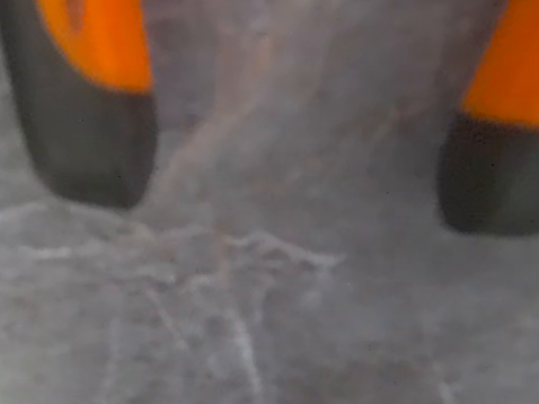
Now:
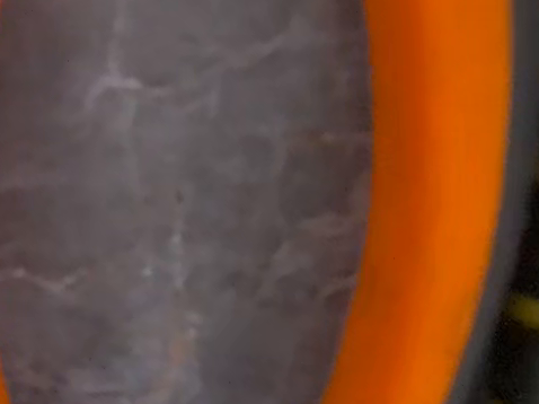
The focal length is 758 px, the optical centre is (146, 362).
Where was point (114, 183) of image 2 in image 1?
out of view
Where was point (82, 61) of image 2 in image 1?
out of view
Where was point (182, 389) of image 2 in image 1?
out of view
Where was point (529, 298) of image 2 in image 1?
out of view
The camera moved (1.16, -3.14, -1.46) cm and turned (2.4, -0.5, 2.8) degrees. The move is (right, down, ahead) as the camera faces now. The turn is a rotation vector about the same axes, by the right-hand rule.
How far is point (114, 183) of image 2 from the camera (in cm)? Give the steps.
In image 1: out of view, so can't triangulate
Estimated depth ≈ 7.6 cm
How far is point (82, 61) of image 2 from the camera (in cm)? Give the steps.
In image 1: out of view, so can't triangulate
Estimated depth ≈ 7.3 cm
